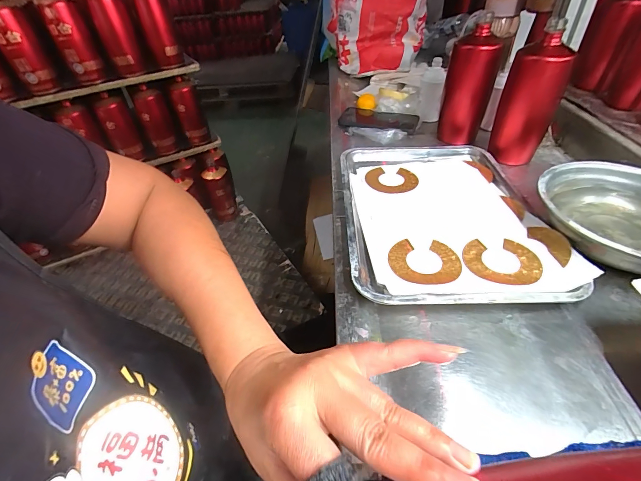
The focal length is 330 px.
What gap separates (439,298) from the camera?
33.8 centimetres

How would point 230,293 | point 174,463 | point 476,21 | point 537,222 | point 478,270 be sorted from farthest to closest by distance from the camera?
point 476,21 > point 537,222 > point 478,270 > point 230,293 > point 174,463

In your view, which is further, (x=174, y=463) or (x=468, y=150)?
(x=468, y=150)

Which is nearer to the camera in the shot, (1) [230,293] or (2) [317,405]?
(2) [317,405]

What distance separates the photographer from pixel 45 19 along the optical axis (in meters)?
0.764

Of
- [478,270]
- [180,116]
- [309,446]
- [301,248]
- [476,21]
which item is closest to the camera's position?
[309,446]

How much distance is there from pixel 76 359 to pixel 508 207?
50.1 centimetres

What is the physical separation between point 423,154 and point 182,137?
764 millimetres

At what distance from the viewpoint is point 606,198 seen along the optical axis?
1.509ft

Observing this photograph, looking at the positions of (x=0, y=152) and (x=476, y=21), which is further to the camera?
(x=476, y=21)

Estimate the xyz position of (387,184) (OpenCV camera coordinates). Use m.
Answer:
(0.109, -0.091, 0.538)

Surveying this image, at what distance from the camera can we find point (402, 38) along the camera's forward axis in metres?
0.940

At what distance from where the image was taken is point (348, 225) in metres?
0.424

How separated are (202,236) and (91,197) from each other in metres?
0.088

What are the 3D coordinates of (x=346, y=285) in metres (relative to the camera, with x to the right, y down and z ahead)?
(0.029, 0.051, 0.375)

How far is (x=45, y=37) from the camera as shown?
0.787 m

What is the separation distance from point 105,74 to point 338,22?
652 mm

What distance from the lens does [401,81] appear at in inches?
35.37

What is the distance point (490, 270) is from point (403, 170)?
0.783 feet

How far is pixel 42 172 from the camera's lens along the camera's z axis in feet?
0.729

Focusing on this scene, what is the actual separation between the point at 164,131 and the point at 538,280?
100.8 cm

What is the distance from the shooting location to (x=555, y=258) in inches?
15.13

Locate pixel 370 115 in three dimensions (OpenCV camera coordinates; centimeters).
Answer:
(11.7, -29.3, 77.5)
